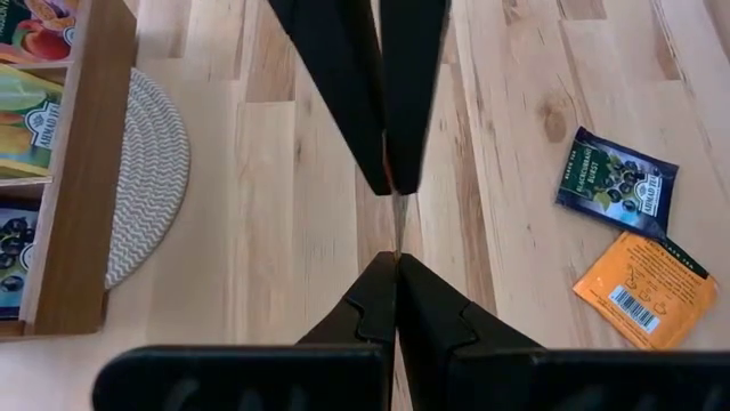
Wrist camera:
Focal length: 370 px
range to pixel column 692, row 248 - 0.252 metres
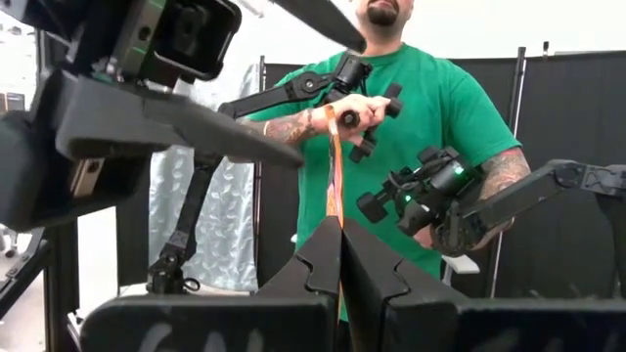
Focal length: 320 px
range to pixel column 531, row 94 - 1.598 metres
